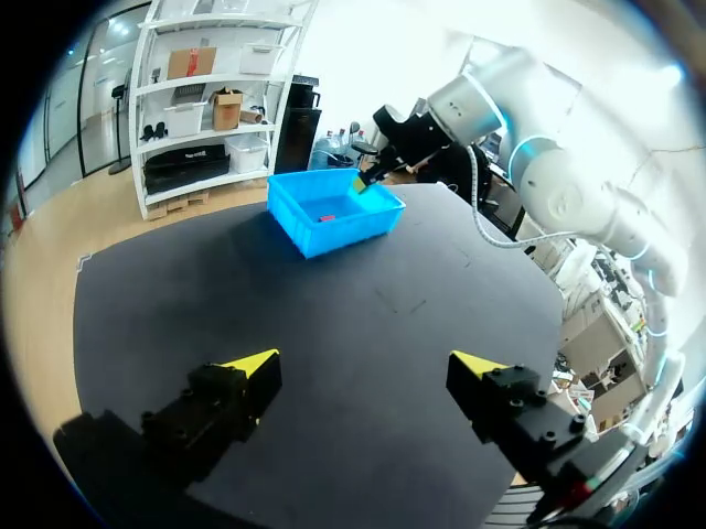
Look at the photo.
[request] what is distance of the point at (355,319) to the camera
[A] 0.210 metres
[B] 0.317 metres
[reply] B
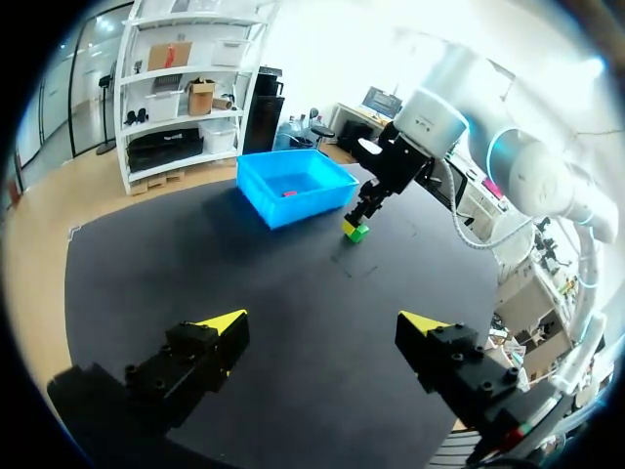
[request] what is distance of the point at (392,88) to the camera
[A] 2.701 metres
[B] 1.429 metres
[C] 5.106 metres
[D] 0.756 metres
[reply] A
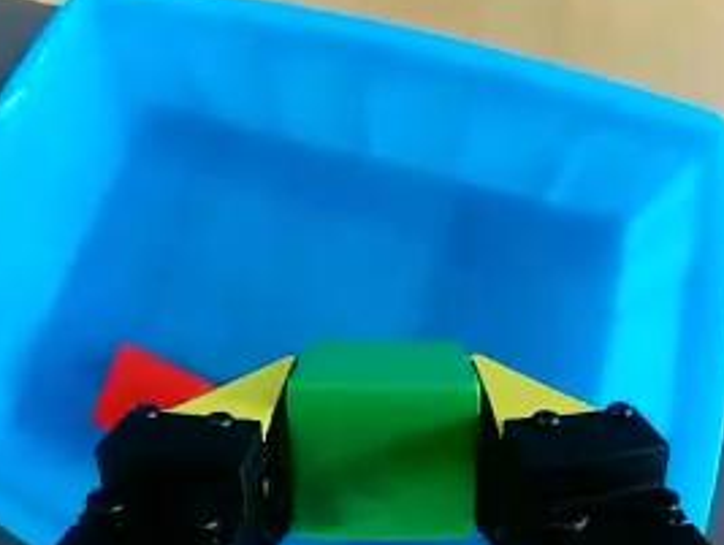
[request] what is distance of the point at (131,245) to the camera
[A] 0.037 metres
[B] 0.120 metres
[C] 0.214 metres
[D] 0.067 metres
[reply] C
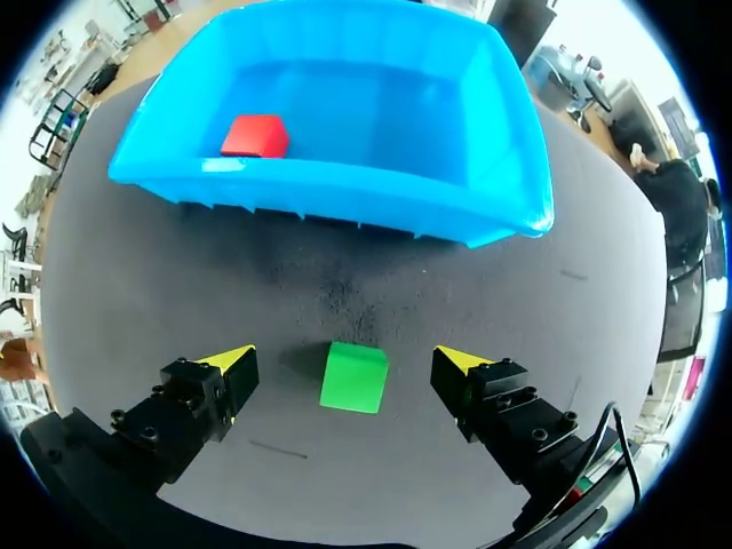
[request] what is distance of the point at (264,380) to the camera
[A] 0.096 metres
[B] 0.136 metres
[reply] B
